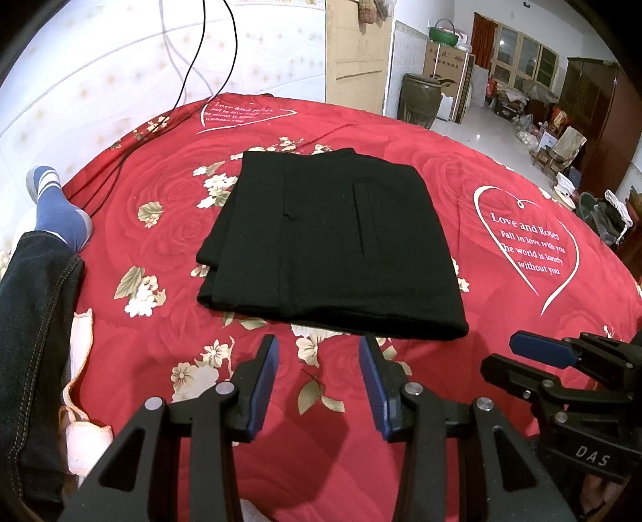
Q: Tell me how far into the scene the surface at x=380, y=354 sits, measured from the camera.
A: 0.097 m
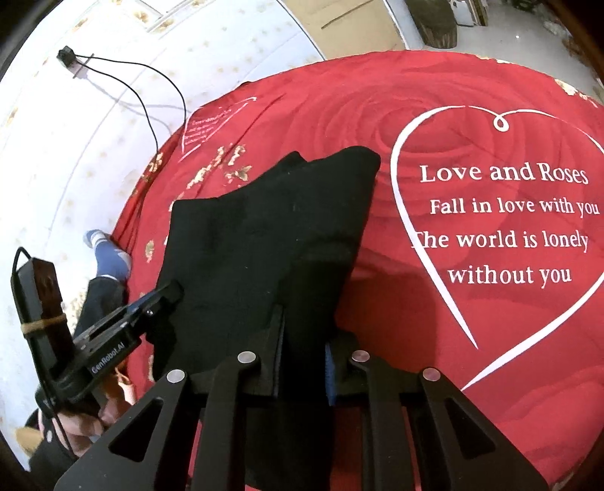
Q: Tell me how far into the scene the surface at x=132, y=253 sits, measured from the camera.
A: 0.454 m
